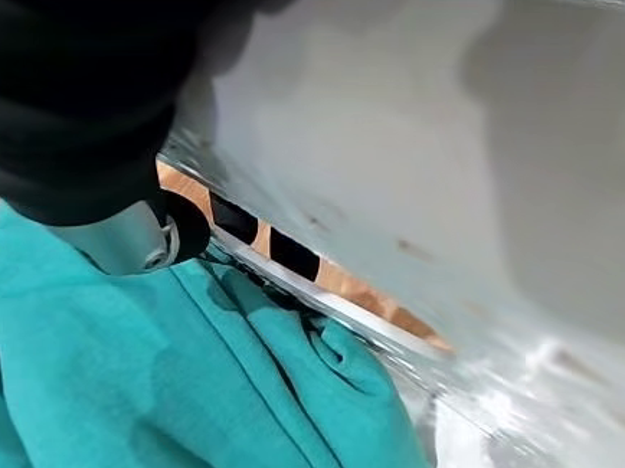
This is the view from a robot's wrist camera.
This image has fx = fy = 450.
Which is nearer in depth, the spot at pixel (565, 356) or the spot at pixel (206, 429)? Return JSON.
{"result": "spot at pixel (565, 356)"}

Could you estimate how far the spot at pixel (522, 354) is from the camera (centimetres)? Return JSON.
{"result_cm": 7.4}

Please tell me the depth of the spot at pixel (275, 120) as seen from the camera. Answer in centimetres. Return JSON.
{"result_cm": 6.8}

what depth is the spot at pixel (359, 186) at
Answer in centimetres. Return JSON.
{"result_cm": 6.9}

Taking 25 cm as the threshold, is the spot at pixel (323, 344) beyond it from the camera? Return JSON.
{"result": false}

